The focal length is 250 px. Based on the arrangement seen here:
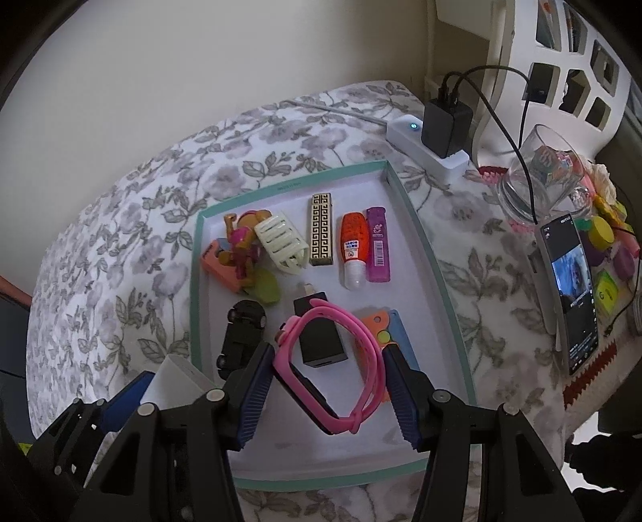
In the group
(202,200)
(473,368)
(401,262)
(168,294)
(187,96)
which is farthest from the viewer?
(187,96)

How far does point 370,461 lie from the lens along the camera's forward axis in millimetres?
166

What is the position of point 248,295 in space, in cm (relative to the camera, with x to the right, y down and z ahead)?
(-7.7, 1.2, 23.9)

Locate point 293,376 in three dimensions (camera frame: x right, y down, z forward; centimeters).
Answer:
(-1.5, 4.4, 11.0)

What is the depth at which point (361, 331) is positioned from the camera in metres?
0.12

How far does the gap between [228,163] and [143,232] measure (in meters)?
0.18

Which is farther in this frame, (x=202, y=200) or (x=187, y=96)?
(x=187, y=96)

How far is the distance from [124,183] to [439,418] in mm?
664

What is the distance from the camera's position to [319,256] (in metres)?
0.23

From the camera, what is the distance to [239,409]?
0.07 m

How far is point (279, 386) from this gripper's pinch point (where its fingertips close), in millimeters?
100

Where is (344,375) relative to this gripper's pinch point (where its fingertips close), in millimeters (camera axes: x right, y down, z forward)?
(15, 41, 69)

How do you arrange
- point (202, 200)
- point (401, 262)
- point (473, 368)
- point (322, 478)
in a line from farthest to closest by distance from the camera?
point (202, 200) → point (401, 262) → point (473, 368) → point (322, 478)

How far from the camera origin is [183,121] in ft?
1.22

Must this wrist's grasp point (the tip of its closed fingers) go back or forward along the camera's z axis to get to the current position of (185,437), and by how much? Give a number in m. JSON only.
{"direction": "back", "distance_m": 0.067}

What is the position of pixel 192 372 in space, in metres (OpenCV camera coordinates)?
(-0.079, 0.053, 0.125)

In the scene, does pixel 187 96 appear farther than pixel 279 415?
Yes

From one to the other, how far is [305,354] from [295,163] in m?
0.25

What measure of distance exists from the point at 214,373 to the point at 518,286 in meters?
0.32

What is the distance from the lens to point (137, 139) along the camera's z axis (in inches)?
14.31

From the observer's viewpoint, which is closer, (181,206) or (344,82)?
(181,206)

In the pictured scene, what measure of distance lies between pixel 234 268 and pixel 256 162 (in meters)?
0.18

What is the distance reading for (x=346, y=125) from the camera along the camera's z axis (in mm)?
319

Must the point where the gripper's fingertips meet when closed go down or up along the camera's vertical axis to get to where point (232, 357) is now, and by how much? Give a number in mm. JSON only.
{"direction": "down", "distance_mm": 27}

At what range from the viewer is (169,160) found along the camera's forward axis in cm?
37.6

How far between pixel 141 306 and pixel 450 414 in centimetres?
34.8

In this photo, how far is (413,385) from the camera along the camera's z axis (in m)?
0.09
